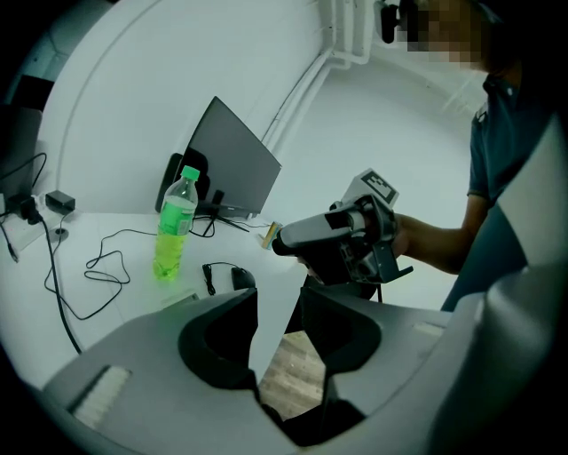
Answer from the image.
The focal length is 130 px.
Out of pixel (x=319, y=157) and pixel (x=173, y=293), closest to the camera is pixel (x=173, y=293).
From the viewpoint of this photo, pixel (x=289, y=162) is 116.5 centimetres away.
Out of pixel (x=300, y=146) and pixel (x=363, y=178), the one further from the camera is pixel (x=300, y=146).
